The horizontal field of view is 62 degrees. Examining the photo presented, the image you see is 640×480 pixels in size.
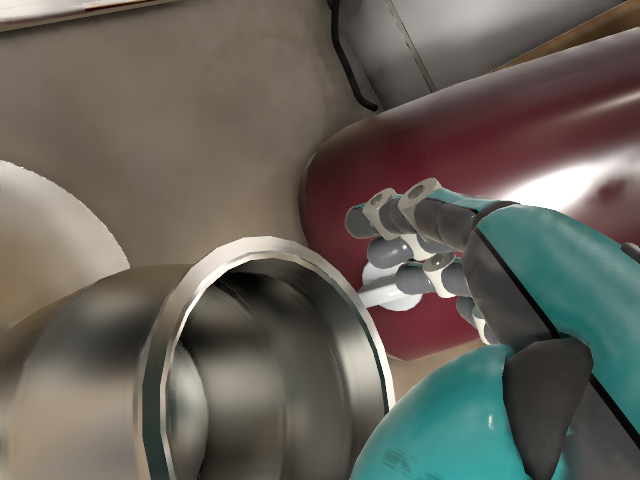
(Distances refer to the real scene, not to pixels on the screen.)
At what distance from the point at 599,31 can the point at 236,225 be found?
293 millimetres

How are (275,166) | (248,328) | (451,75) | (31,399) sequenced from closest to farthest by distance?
(31,399)
(248,328)
(275,166)
(451,75)

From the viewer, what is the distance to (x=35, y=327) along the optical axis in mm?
128

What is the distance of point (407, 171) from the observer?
318mm

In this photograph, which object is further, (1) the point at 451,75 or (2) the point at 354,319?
(1) the point at 451,75

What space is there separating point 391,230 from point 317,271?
2.0 cm

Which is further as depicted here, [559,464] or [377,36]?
[377,36]

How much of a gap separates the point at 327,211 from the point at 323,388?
0.670ft

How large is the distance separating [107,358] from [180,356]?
9.2 cm

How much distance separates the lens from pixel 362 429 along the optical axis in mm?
136

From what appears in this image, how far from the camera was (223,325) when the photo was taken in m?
0.177

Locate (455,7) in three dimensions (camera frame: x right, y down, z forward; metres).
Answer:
(0.111, -0.190, 0.438)

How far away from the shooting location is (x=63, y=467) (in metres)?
0.101

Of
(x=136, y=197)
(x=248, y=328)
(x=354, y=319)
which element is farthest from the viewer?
(x=136, y=197)

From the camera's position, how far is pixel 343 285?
13.6 centimetres

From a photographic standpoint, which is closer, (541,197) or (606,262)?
(606,262)

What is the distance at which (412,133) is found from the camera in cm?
32.5

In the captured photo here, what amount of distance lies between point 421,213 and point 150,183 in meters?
0.206

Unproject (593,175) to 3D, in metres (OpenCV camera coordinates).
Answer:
(0.140, -0.033, 0.273)

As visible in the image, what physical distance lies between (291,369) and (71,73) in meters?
0.197

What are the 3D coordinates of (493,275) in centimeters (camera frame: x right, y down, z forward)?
(2.3, 0.5, 7.2)

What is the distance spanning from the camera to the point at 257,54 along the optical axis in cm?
38.4

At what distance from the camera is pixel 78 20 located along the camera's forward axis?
0.915 feet
